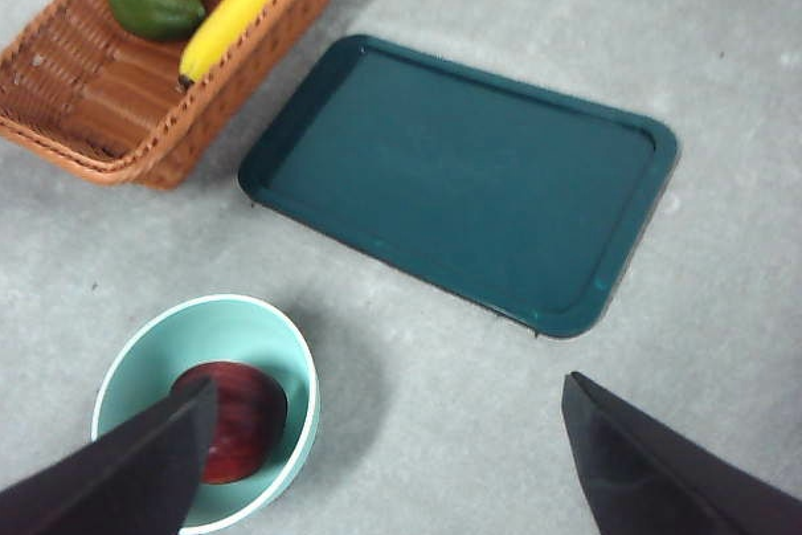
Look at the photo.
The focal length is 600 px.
Which way should the gripper move sideways to line up with the dark teal tray at (508, 192), left or right?
[1] left
[2] right
-> 2
Which horizontal direction must the teal bowl at (241, 329) itself travel to be centred in the picture?
[1] left
[2] right
-> 2
Considering only straight-line distance, is the dull green fruit at (154, 0) within 57 cm of the gripper's fingertips?
[1] Yes
[2] No
-> 1
Relative position in the image: is the apple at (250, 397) right or left of the dark teal tray at (508, 192)?
[1] right
[2] left
-> 2
Is the apple a place that the dull green fruit at (154, 0) reaches by moving closer to the camera or farther from the camera?
[1] farther
[2] closer
-> 2
In the displayed image, does the teal bowl at (241, 329) lie down or up relative to the dull green fruit at (154, 0)?
[1] up
[2] down
-> 2
The dark teal tray at (508, 192) stays where it is. Does the dull green fruit at (154, 0) need to move up or down in the image to get there?
[1] up
[2] down
-> 2
With the apple as the fixed target, is the dark teal tray at (508, 192) moved down or up in the image?
[1] up
[2] down
-> 2
